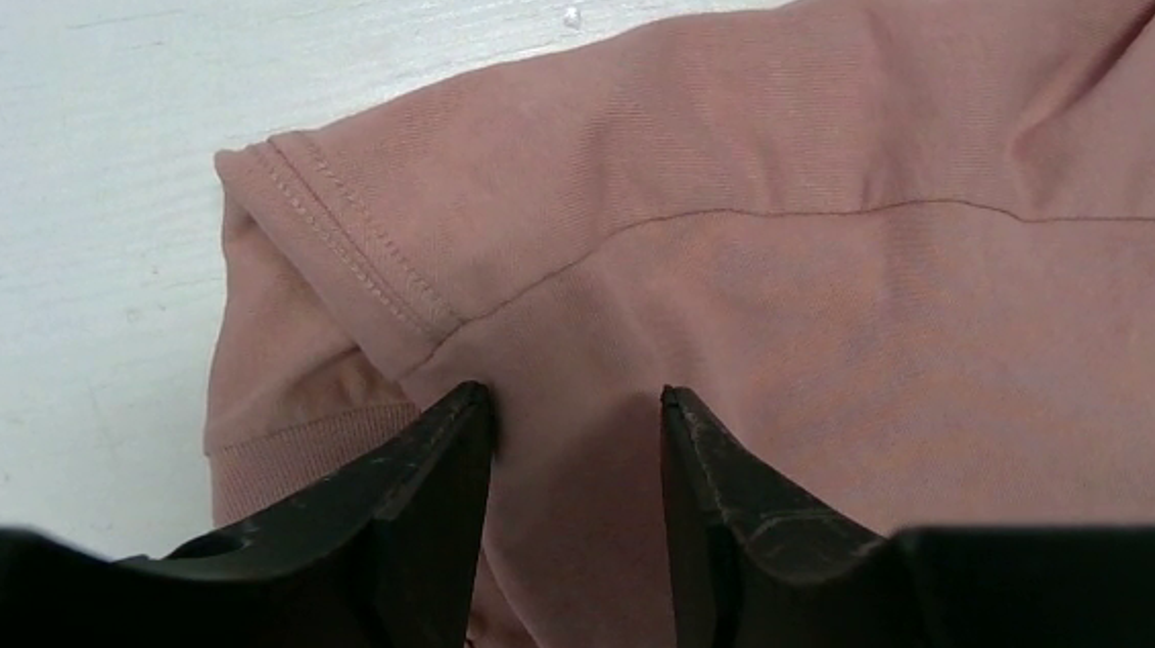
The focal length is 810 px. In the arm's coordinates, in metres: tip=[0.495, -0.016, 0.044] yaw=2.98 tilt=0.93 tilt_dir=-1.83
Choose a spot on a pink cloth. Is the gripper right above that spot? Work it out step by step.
Pink cloth: at (937, 229)
Going straight down, the gripper lands at: (570, 402)
Gap right in the picture ≈ 0.077 m
Gap up in the picture ≈ 0.035 m
Picture right, in the arm's axes = (cos(yaw), sin(yaw)) = (cos(2.98), sin(2.98)) = (-0.987, 0.161)
Picture up, in the arm's axes = (-sin(yaw), cos(yaw)) = (-0.161, -0.987)
Move = gap right × picture right + gap up × picture up = 0.077 × (-0.987, 0.161) + 0.035 × (-0.161, -0.987) = (-0.082, -0.022) m
Goal = tip + move = (0.495, -0.016) + (-0.082, -0.022) = (0.413, -0.038) m
Distance to move = √((-0.082)² + (-0.022)²) = 0.085 m
Lined up (within 0.02 m)? 0.085 ≥ 0.02, so no
